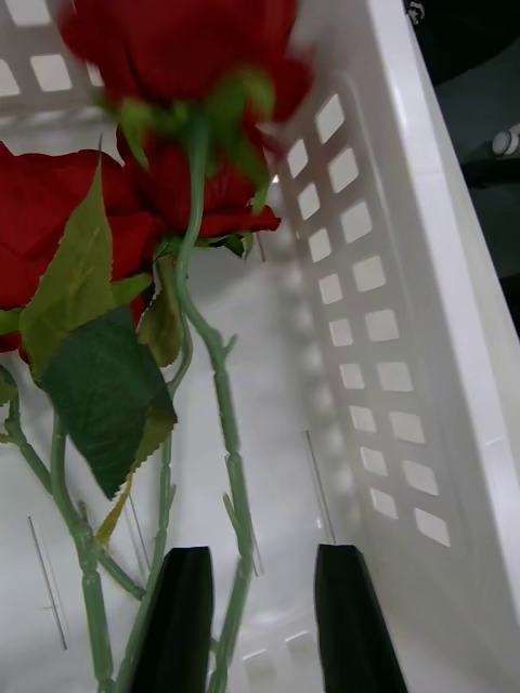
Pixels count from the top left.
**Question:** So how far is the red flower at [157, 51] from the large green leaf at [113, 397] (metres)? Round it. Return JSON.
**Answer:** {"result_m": 0.11}

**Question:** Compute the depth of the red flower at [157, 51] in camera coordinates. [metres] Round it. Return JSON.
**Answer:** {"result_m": 0.14}

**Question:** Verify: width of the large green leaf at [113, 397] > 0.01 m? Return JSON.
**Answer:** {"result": true}

